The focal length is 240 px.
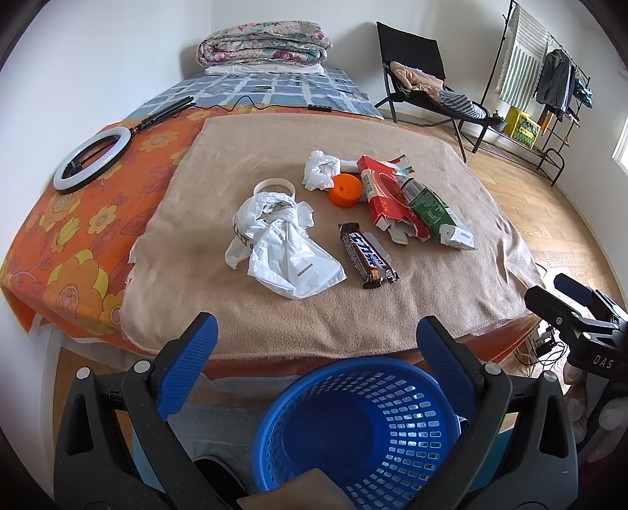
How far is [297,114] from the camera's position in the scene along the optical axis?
19.92 inches

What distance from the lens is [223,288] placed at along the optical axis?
9.07 inches

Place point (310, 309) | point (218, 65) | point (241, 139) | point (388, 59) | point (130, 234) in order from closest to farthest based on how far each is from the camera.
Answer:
point (310, 309) < point (130, 234) < point (241, 139) < point (218, 65) < point (388, 59)

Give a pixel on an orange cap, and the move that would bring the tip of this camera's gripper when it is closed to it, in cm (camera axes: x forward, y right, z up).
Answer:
[345,191], offset (18.1, 4.1, 11.0)

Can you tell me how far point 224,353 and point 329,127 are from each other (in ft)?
1.57

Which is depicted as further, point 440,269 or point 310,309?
point 440,269

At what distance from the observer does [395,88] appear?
1.14 m

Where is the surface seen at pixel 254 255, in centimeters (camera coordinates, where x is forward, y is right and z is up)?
(22.4, -5.7, -0.7)

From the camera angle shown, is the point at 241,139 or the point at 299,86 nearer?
the point at 241,139

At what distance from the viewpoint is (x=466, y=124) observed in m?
1.59

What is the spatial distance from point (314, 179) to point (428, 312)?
21.5 centimetres

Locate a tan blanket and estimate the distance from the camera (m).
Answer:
[274,313], 0.222 m

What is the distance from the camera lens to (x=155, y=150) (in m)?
0.40

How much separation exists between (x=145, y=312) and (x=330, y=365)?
19.3cm

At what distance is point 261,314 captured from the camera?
0.22 m

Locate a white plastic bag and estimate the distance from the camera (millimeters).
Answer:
(287, 251), 235 millimeters

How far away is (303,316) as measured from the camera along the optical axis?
225mm

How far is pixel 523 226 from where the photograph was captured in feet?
3.13

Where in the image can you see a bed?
(98, 219)

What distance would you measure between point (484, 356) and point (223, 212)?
21.34 inches

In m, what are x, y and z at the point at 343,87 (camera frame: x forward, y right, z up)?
(0.923, 0.128, 0.730)

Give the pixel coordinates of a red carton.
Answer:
[383,196]

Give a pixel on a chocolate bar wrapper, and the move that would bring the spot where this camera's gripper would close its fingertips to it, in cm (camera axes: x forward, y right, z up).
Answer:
[365, 255], offset (12.6, 5.4, 2.7)
